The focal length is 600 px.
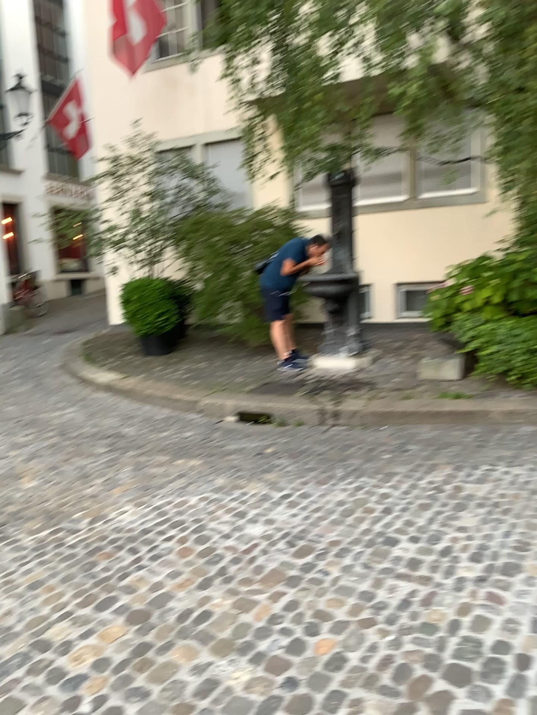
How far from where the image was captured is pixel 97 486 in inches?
153

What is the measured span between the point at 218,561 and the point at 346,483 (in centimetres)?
115

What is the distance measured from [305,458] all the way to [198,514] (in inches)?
43.6

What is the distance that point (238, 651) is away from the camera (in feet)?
7.31

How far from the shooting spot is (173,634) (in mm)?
2354

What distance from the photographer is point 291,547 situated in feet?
9.73

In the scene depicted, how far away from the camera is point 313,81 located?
4.37m

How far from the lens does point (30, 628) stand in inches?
96.7

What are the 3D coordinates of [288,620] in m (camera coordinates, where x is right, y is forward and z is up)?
(0.07, 2.39, -1.06)

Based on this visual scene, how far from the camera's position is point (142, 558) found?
116 inches

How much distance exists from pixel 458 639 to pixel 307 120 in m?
3.97

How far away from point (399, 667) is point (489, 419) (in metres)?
3.12

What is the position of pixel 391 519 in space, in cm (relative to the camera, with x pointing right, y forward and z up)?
(65, 319, -88)

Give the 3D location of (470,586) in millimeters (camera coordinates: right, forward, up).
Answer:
(845, 2518, -977)

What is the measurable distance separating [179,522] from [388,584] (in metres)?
1.25

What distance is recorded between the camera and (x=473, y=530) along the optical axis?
3.00 metres

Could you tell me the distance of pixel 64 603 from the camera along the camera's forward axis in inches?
103
